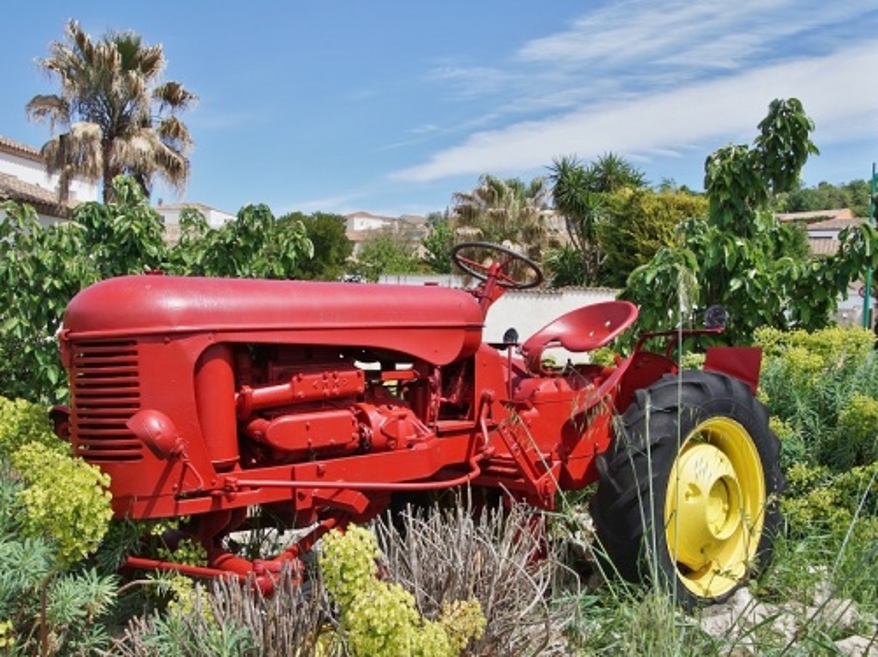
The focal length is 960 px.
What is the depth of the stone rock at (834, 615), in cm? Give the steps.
Edge pixels: (806, 613), (861, 616)
Actual span ≈ 20.7 cm
Apparent span = √((861 - 806)² + (616 - 613)²) = 55 px
Depth = focal length × actual span / apparent span = 960 × 20.7 / 55 = 361.3 cm
